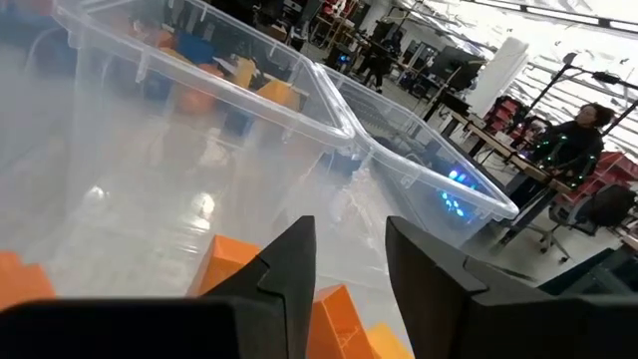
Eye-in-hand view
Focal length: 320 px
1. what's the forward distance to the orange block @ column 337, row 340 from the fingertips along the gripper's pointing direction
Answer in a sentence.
The orange block @ column 337, row 340 lies ahead of the gripper tips, along the gripper axis, by 6.8 cm.
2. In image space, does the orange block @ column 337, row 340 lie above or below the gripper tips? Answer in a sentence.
In the image, the orange block @ column 337, row 340 is below the gripper tips.
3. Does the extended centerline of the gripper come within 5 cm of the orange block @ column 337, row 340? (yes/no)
no
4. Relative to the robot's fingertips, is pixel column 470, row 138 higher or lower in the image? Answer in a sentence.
In the image, pixel column 470, row 138 appears higher than the robot's fingertips.
